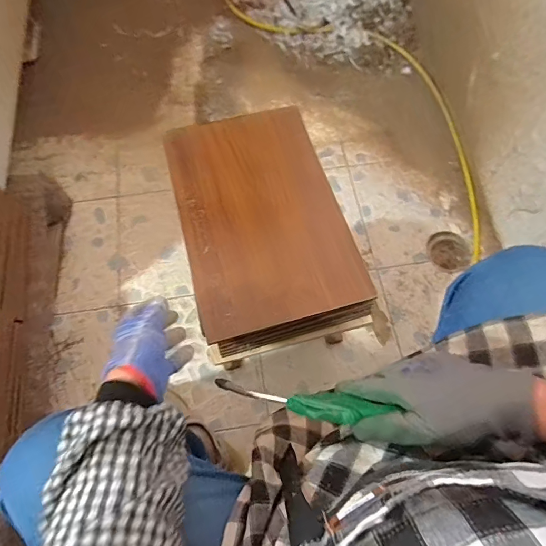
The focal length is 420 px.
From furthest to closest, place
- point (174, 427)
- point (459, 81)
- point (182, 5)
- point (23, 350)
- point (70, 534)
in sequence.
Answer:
point (182, 5) → point (459, 81) → point (23, 350) → point (174, 427) → point (70, 534)

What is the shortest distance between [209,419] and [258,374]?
136 millimetres

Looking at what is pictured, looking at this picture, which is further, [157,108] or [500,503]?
[157,108]

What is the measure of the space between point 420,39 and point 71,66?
1093 millimetres

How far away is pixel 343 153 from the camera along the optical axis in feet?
3.846

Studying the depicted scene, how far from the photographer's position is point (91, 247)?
106.2cm

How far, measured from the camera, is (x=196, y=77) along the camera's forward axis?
131.1 cm

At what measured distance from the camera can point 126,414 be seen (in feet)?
1.107

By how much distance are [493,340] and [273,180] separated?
0.396 metres

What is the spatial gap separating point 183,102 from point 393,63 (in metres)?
0.653

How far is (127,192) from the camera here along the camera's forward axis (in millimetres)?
1127

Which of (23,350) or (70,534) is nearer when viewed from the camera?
(70,534)

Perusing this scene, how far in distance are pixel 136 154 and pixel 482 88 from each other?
919mm

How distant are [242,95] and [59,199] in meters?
0.607

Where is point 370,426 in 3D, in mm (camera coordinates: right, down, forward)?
(88, 137, 379)

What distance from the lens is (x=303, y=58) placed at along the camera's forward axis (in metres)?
1.322

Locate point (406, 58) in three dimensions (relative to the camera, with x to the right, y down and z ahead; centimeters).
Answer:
(40.3, -64.8, 127.4)

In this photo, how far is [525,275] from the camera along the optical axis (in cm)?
55.0

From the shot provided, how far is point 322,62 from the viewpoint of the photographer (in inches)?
51.41

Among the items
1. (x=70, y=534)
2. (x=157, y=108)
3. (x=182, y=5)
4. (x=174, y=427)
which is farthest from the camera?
(x=182, y=5)

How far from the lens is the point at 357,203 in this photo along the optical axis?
1.113 meters

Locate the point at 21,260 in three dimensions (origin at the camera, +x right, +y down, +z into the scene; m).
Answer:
(-0.502, -0.024, 0.843)
